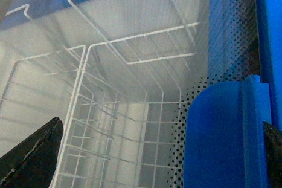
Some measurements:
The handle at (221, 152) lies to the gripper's right.
